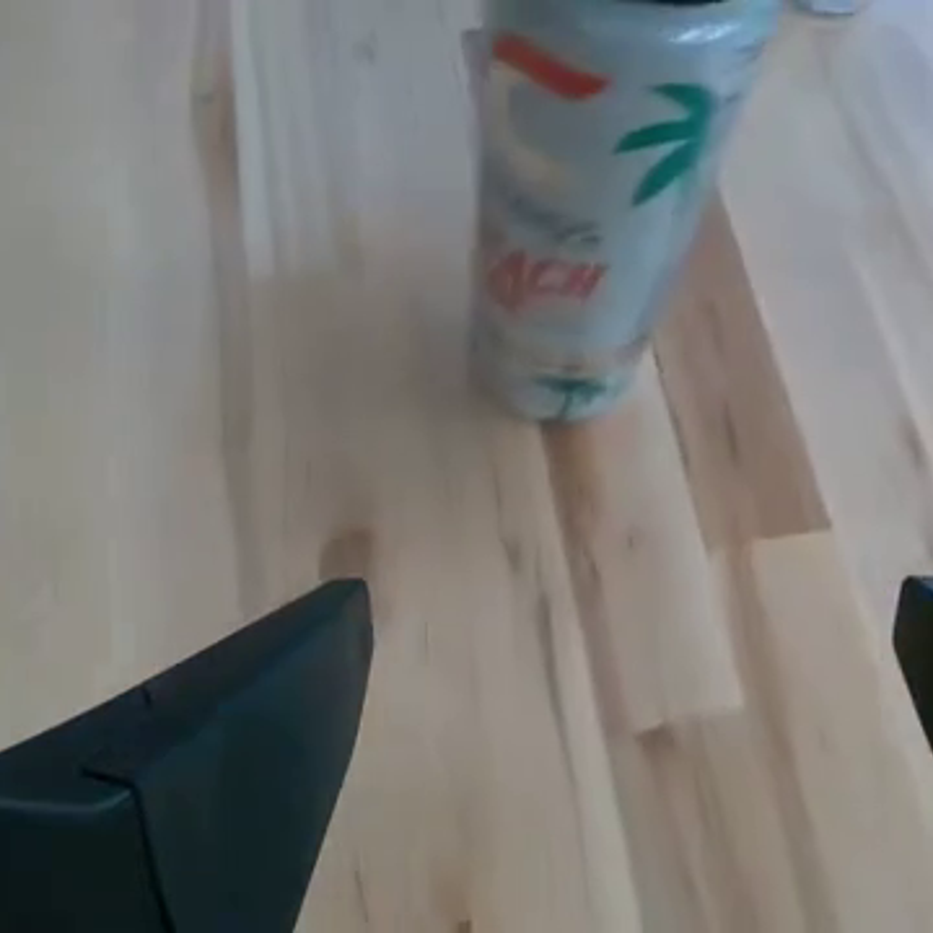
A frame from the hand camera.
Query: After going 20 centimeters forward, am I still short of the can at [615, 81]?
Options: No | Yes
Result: No
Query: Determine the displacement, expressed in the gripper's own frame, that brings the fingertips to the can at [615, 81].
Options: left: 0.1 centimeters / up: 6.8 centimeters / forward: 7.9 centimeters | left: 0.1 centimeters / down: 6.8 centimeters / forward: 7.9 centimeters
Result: left: 0.1 centimeters / up: 6.8 centimeters / forward: 7.9 centimeters
